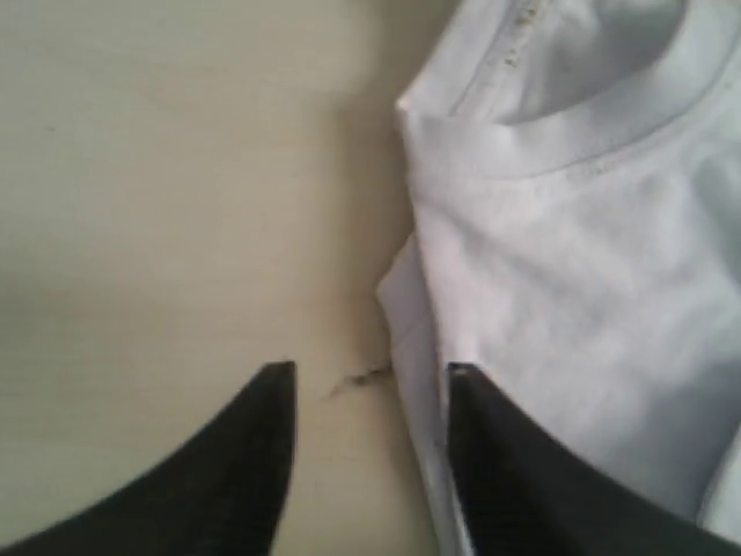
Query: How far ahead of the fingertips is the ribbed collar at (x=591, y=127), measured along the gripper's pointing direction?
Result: 0.088 m
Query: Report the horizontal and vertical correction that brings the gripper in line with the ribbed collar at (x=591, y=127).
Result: right by 0.071 m, up by 0.044 m
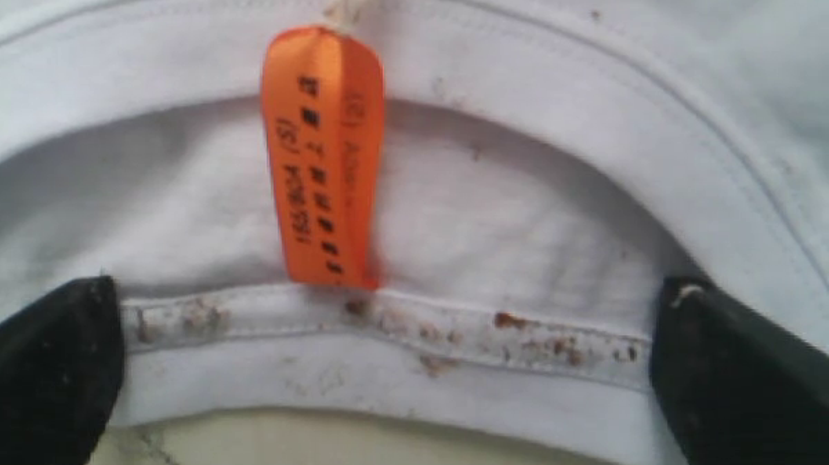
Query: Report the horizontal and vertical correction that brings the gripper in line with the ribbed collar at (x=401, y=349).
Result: right by 0.001 m, down by 0.006 m
